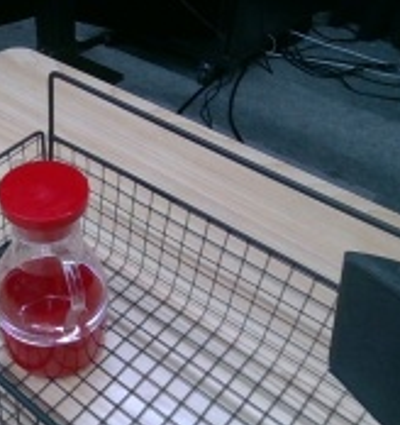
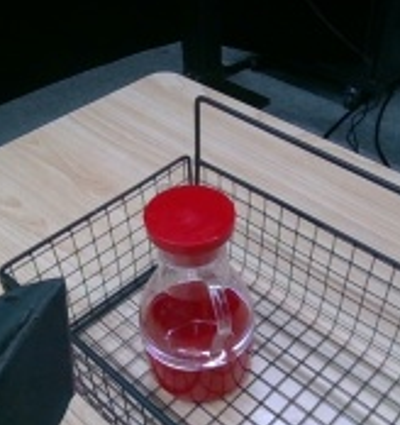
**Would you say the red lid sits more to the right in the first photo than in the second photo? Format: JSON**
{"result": "no"}

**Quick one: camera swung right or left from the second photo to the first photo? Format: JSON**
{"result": "right"}

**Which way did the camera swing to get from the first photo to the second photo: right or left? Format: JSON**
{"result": "left"}

